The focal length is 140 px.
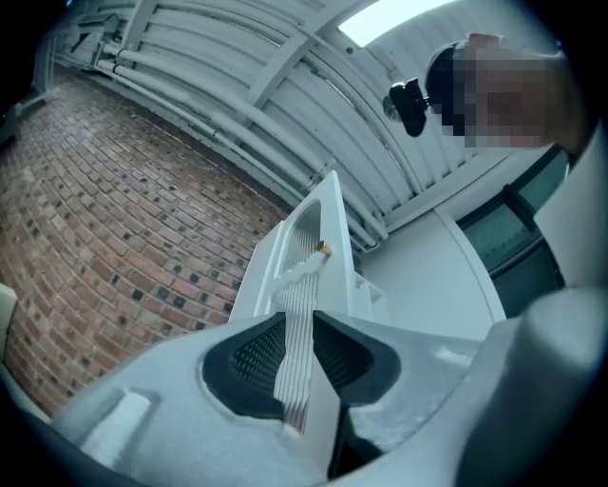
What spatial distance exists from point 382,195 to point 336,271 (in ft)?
5.415

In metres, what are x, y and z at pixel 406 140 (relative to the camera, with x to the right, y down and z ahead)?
(0.988, -0.951, 1.016)

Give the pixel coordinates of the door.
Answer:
(306, 250)

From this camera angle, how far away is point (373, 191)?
1.466 meters

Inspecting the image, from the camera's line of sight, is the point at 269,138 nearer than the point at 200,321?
No

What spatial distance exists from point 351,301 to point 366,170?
1.519 meters

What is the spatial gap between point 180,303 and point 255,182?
100.5 centimetres

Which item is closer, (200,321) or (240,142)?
(200,321)

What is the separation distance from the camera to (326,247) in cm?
24.4

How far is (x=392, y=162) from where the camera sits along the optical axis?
1208 millimetres

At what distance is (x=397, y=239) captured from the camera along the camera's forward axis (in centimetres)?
150.2

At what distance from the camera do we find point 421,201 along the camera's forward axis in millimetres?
1308

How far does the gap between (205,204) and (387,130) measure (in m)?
1.553

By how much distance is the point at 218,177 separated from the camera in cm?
87.3

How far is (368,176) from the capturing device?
1356 mm

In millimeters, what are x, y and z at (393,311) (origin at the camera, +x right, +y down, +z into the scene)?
(873, 674, 1146)

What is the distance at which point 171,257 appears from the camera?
19.57 inches

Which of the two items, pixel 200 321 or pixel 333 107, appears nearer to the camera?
pixel 200 321
